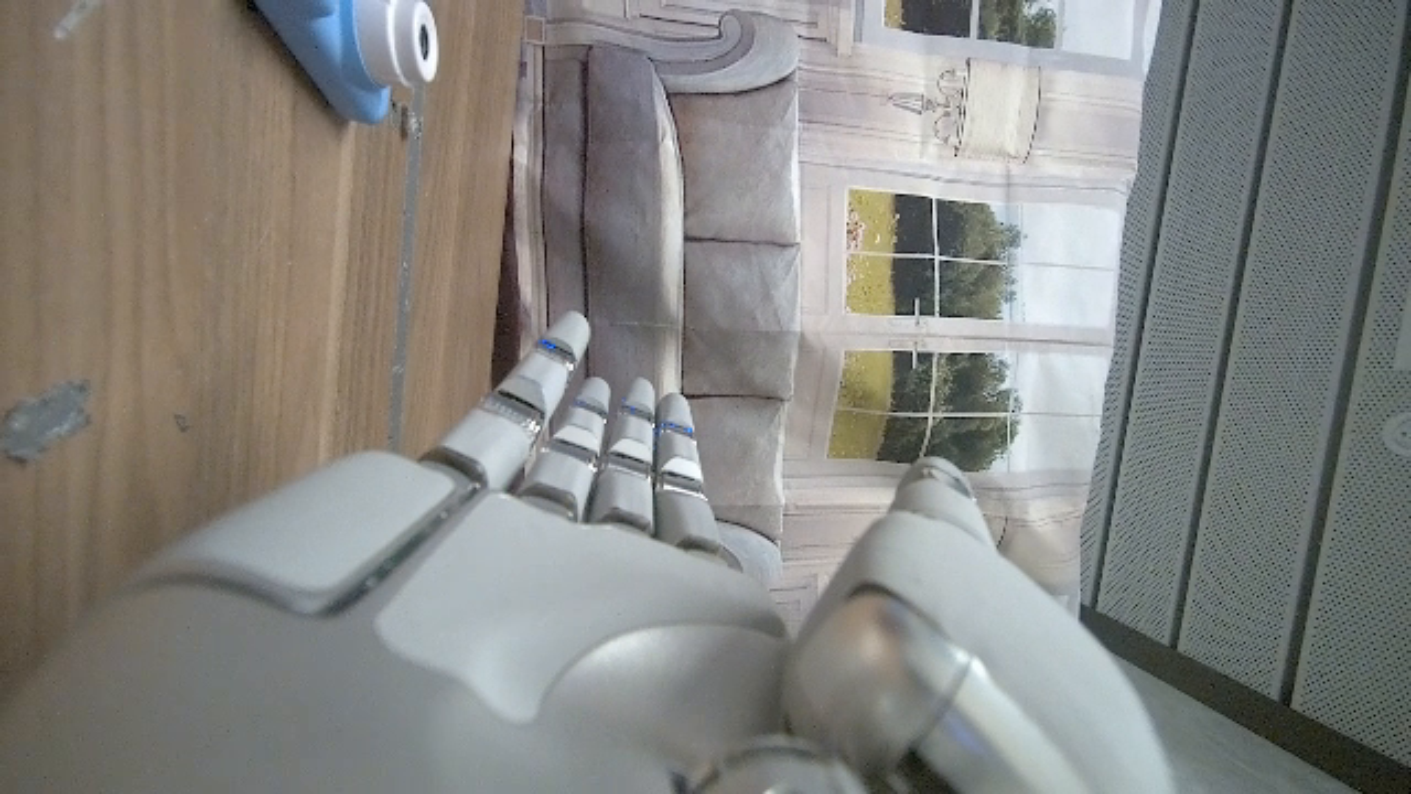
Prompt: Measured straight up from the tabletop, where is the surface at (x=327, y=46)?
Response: 2.0 cm.

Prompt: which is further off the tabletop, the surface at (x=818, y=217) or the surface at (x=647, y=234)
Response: The surface at (x=818, y=217).

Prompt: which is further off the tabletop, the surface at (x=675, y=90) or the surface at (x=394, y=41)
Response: The surface at (x=675, y=90).

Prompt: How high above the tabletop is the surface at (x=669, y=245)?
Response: 19.6 cm.

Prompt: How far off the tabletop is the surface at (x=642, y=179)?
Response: 15.5 cm.

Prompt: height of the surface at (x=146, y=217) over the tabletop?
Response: 0.0 cm.

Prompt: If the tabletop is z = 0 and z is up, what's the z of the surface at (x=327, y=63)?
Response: 1.8 cm.

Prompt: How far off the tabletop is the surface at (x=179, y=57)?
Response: 0.0 cm.

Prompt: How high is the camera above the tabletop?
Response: 14.9 cm.

